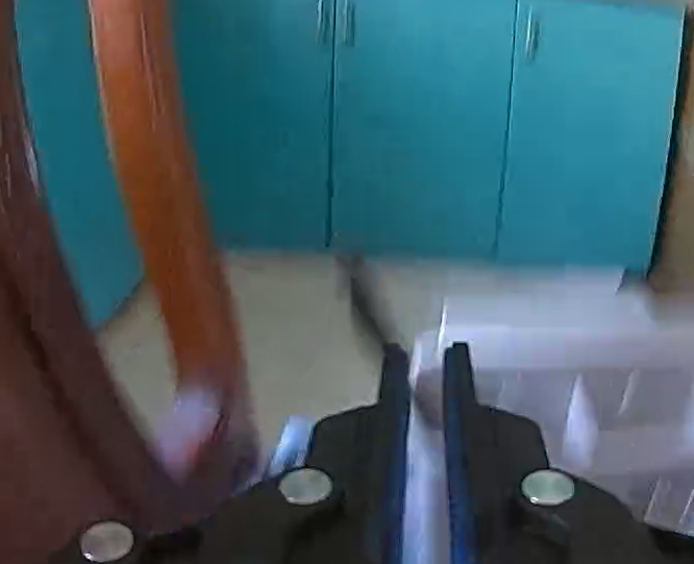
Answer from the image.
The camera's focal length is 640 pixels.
Q1. Would you say pixel (58, 34) is behind pixel (213, 207), depth-wise, from the camera's view? (yes/no)
A1. No

Q2. What's the depth of pixel (327, 164) in this frame? Tell me briefly.
A2. 152 centimeters or so.

Q3. How far off is pixel (320, 223) from whoever took this picture? Tell me briefly.
A3. Maybe 160 centimeters.

Q4. Give the depth of pixel (414, 174) relative to the camera. Tell me briefly.
A4. Looks like 151 centimeters.

Q5. how far away is pixel (310, 63) from the camera in this shot
Tell me briefly.
A5. Pixel (310, 63) sits about 142 centimeters away.

Q6. I'm wondering how far pixel (310, 63) is from pixel (414, 174). Tell me briefly.
A6. About 36 centimeters apart.

